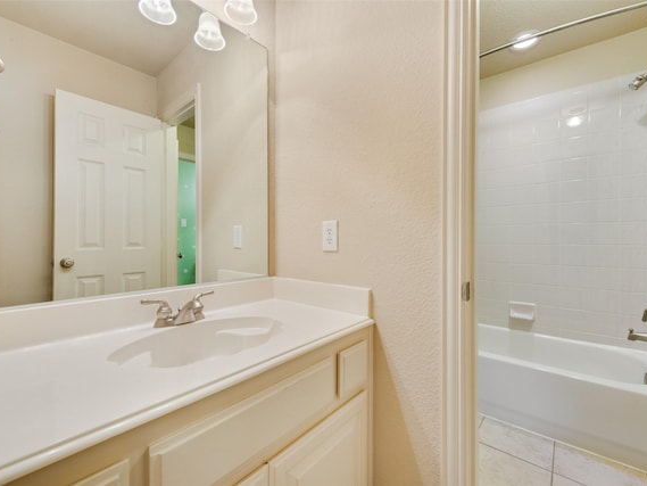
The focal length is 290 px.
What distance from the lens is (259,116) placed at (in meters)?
1.31

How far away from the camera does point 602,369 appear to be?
1.71 meters

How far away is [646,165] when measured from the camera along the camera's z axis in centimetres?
162

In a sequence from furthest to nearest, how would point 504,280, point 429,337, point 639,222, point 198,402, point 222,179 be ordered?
1. point 504,280
2. point 639,222
3. point 222,179
4. point 429,337
5. point 198,402

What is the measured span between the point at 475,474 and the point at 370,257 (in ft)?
2.38

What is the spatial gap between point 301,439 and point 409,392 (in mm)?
383

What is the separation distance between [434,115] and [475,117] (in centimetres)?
12

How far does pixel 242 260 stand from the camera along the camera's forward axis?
1.26m

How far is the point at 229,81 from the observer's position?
124 cm

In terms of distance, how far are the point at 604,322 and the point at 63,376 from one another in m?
2.53

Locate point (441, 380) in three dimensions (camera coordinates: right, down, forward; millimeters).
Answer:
(349, 406, 850)

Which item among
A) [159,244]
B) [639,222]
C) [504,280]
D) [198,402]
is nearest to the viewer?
[198,402]

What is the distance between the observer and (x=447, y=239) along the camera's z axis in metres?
0.83

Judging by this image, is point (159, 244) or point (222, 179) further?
point (222, 179)

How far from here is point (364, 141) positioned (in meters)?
1.01

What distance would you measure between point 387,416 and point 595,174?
1.96m

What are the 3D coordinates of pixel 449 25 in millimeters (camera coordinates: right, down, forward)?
(364, -624, 831)

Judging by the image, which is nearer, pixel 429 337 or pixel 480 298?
pixel 429 337

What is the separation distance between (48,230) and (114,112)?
0.40 m

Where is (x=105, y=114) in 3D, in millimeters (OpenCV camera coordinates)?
(-664, -391, 912)

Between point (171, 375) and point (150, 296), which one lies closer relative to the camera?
point (171, 375)

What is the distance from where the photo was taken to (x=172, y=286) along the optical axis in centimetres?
105

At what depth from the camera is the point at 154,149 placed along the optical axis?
1026 millimetres
